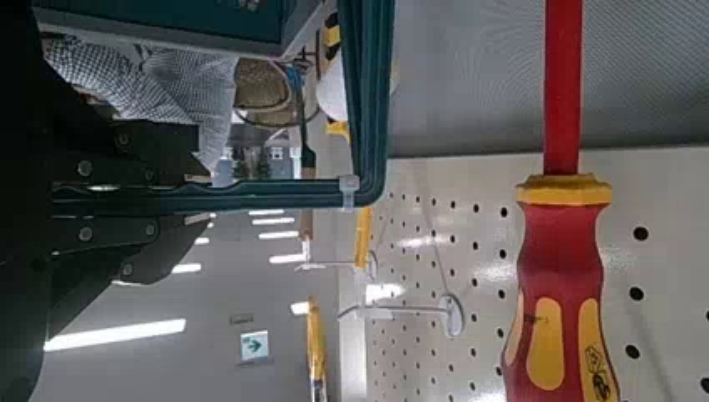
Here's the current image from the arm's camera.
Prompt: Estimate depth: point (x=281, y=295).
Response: 132.7 inches, roughly.

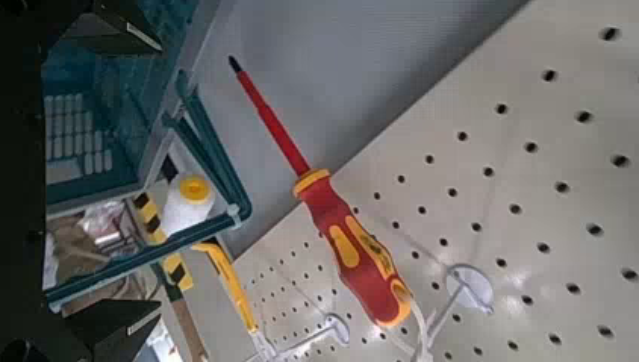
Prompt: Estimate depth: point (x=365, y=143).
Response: 12.1 inches, roughly.

